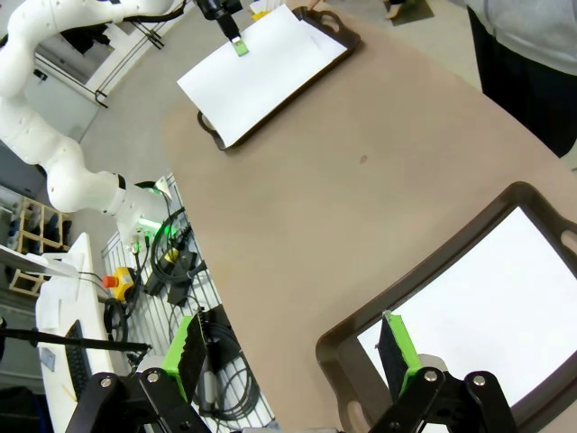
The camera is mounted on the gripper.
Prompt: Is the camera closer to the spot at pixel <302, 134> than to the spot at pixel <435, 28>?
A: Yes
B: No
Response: A

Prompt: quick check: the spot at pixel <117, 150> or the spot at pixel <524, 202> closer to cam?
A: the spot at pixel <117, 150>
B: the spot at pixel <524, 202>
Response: B

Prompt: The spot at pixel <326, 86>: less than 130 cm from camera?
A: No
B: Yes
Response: B

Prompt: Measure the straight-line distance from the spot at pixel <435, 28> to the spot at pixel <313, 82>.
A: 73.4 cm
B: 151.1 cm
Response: B

